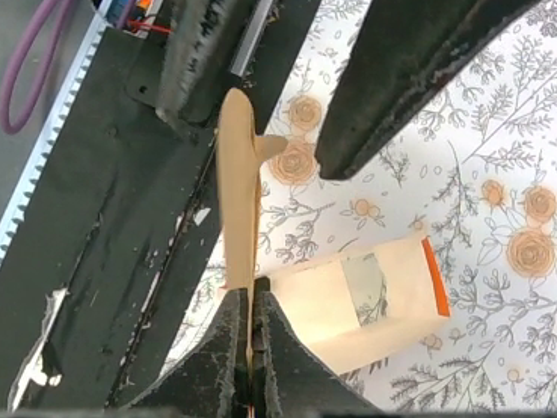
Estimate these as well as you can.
From where the picture was taken, the spot at (172, 290) is about 45 centimeters away.
The camera's distance to the spot at (218, 50) comes out to 10 centimeters.
The range from the camera to the spot at (18, 199) is 44 centimeters.
From where the picture was taken, the spot at (233, 82) is about 48 centimeters away.
